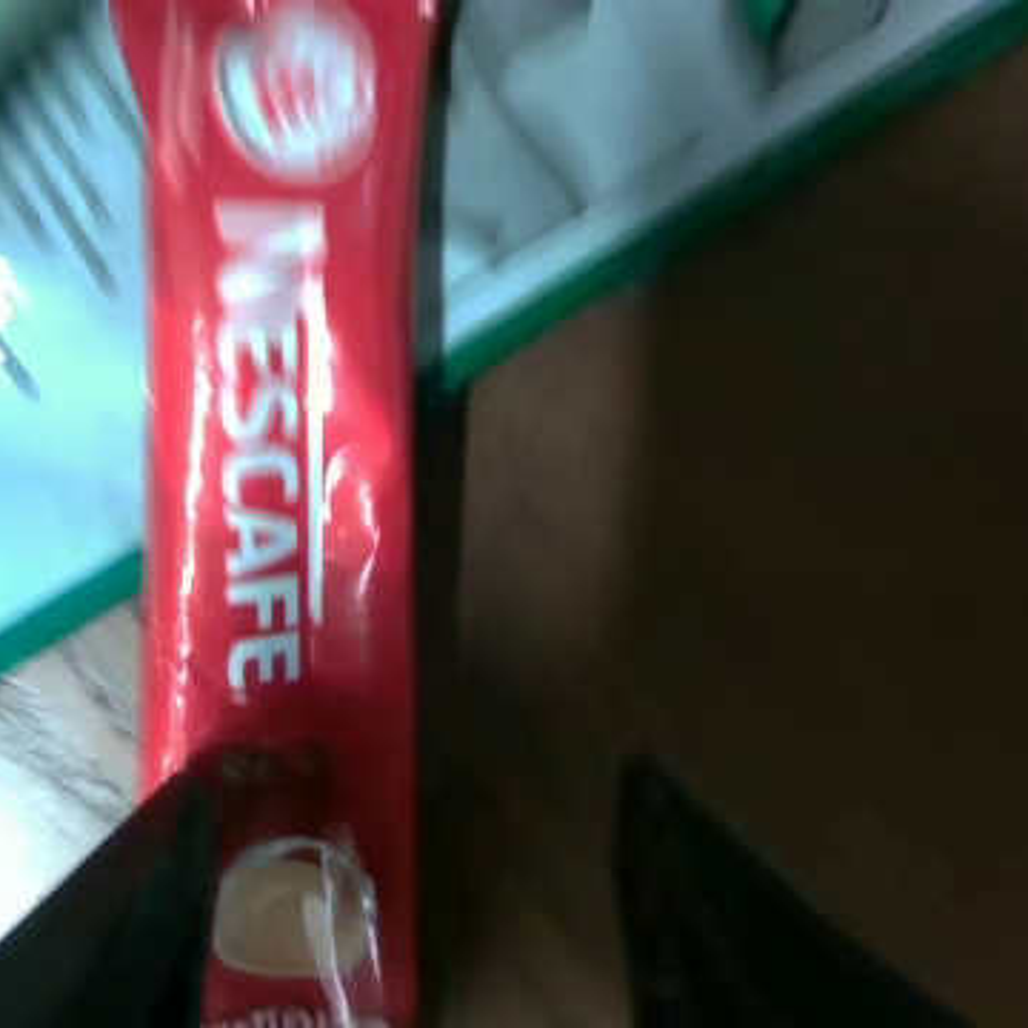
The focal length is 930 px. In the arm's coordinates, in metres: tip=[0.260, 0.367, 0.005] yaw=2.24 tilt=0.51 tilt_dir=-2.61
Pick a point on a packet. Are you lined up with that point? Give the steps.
Packet: at (275, 81)
Spot straight below the gripper: (393, 841)
Gap right in the image ≈ -0.013 m
Gap up in the image ≈ 0.074 m
Image right, in the arm's axes = (cos(yaw), sin(yaw)) = (cos(2.24), sin(2.24)) = (-0.620, 0.784)
Image up, in the arm's axes = (-sin(yaw), cos(yaw)) = (-0.784, -0.620)
Move = gap right × image right + gap up × image up = -0.013 × (-0.620, 0.784) + 0.074 × (-0.784, -0.620) = (-0.050, -0.056) m
New position = tip + move = (0.260, 0.367) + (-0.050, -0.056) = (0.210, 0.311) m
Length of the move = √((-0.050)² + (-0.056)²) = 0.075 m
Lined up (within 0.02 m)? 0.075 ≥ 0.02, so no
